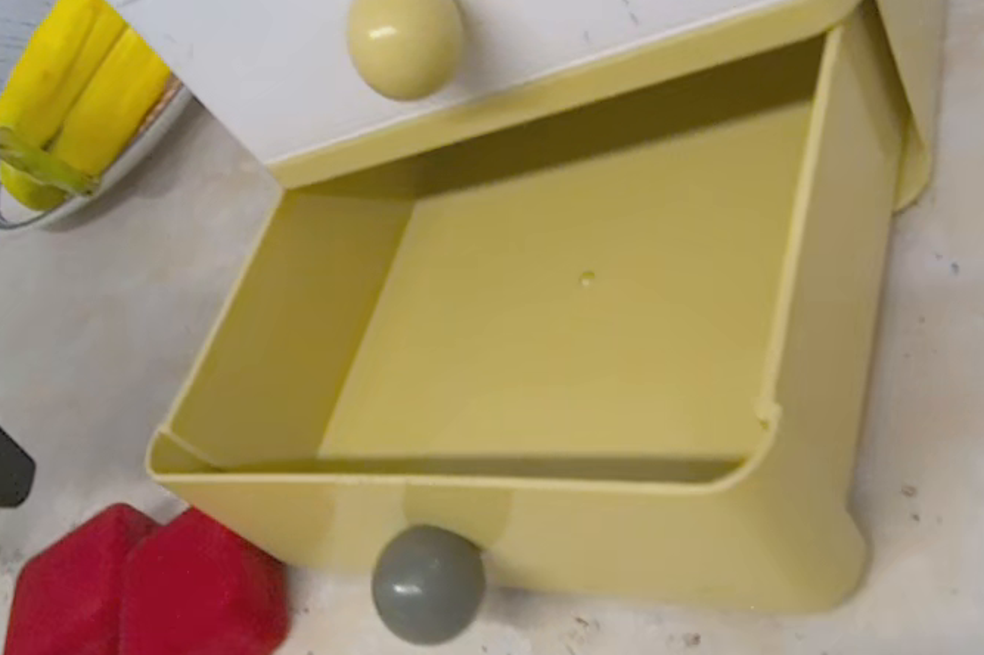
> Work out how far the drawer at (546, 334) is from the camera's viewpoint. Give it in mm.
310mm.
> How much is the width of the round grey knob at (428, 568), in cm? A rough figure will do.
3cm.
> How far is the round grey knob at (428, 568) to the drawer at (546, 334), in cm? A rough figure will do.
9cm.
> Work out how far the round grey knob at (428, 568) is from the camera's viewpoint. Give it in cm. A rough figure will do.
24cm.
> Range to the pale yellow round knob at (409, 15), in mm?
236mm.
